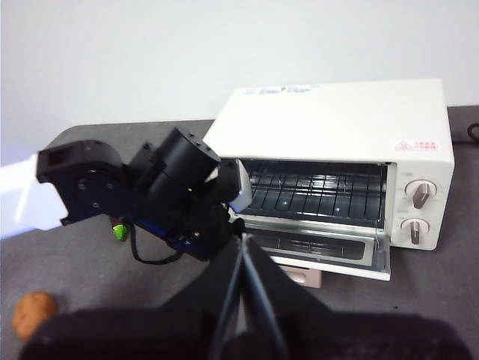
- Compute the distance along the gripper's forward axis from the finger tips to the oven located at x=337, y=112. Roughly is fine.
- 41 centimeters.
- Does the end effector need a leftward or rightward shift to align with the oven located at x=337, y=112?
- Right.
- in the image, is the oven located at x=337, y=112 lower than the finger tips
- No.
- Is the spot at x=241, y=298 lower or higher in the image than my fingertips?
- Lower.
